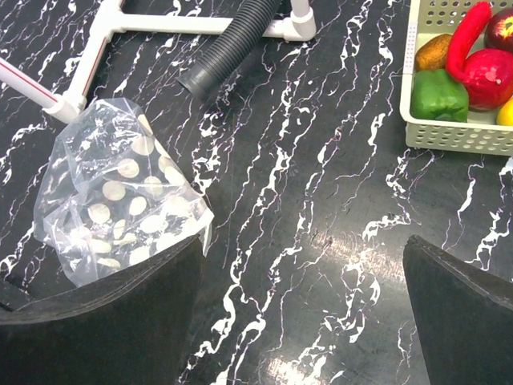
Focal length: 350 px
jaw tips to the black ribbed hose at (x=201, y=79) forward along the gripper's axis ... 35.7 cm
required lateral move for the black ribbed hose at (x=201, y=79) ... left
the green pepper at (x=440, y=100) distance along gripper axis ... 26.4 cm
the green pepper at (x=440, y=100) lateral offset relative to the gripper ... 16.2 cm to the right
